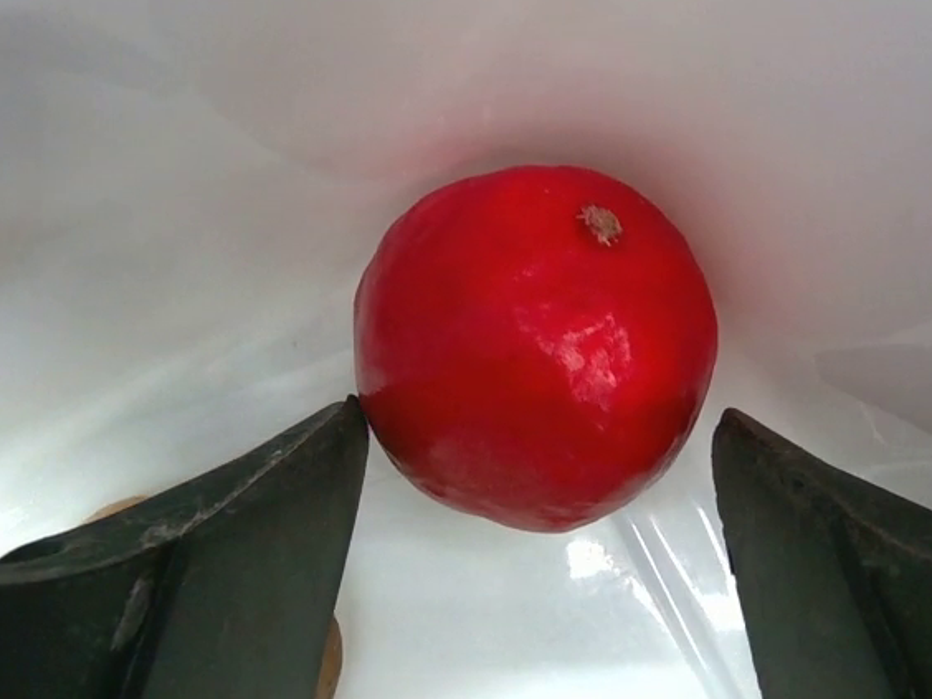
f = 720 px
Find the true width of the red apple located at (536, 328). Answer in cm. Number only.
7.2

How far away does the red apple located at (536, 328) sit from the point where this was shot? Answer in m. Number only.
0.125

